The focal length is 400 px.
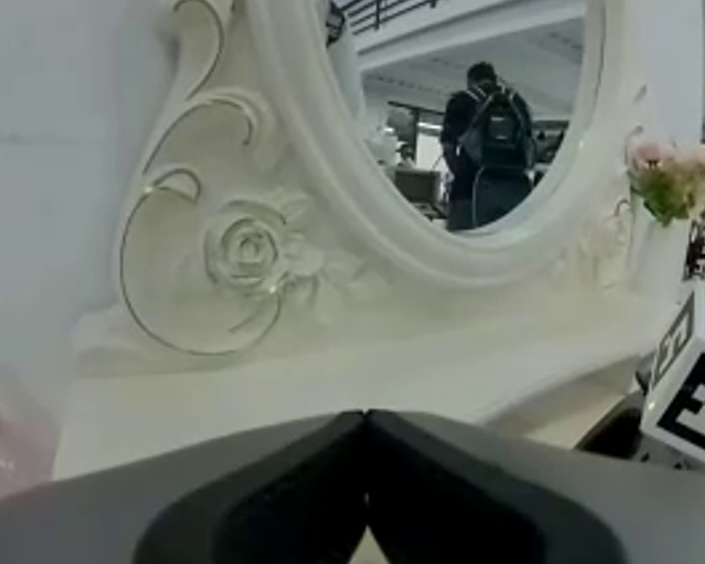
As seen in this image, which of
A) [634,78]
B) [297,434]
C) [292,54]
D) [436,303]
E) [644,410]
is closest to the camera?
[297,434]

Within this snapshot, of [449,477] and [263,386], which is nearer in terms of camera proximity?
[449,477]

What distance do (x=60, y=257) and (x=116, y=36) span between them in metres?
0.162

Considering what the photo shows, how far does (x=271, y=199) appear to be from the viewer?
0.278 m

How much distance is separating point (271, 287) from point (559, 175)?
41.5 centimetres

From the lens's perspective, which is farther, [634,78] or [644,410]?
[634,78]

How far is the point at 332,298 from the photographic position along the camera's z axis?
33.0 cm

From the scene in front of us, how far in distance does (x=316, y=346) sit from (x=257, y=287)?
0.284ft

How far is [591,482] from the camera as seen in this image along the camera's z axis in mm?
69

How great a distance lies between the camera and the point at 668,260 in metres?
0.625

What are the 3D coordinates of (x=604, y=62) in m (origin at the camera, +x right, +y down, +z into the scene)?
(0.361, -0.303, 0.458)

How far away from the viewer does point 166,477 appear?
7.7cm

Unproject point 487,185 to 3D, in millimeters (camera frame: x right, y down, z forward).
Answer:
(155, -109, 438)

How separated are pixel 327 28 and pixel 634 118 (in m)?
0.487

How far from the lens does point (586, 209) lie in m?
0.462

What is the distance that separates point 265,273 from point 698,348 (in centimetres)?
26.3

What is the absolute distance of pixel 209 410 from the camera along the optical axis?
256 millimetres

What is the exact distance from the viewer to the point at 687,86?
61.1 centimetres

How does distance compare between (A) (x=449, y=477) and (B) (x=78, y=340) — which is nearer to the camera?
(A) (x=449, y=477)

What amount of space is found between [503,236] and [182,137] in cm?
33.5

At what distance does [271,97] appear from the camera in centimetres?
25.1

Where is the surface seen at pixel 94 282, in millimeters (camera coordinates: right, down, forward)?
(-187, 5, 269)

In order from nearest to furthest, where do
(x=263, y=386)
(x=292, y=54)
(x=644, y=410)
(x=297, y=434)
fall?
(x=297, y=434) → (x=644, y=410) → (x=292, y=54) → (x=263, y=386)
